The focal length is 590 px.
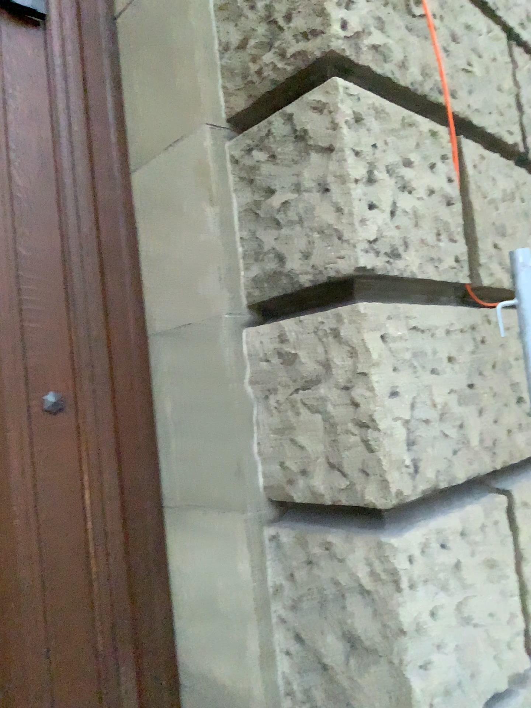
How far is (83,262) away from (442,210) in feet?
3.38

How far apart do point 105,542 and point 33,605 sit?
0.23 metres

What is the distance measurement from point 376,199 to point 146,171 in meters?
0.72

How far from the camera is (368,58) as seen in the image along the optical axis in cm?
142

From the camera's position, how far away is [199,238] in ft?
5.11

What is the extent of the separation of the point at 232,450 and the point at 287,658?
1.69 feet

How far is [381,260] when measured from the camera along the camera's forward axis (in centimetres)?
136

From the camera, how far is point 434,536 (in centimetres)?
134

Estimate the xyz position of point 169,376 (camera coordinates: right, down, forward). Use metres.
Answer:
(-0.27, 0.08, 1.66)

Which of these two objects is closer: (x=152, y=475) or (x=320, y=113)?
(x=320, y=113)

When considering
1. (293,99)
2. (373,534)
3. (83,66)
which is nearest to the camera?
(373,534)

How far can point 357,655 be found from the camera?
1284mm

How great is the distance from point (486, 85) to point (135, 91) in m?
1.20

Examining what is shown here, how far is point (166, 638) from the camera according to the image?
1650 mm

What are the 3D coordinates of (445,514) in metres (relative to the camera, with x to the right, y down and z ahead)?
(0.43, 0.40, 1.39)

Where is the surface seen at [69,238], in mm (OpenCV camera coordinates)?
(-562, -313, 1694)

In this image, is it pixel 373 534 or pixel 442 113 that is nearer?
pixel 373 534

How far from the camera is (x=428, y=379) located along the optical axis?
1.43m

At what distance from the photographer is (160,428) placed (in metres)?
1.70

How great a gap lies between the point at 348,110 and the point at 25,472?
1.21 meters

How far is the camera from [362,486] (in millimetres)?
1265

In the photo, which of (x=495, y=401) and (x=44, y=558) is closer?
(x=44, y=558)

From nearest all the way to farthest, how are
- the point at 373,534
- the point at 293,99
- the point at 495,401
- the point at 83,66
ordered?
the point at 373,534
the point at 293,99
the point at 495,401
the point at 83,66
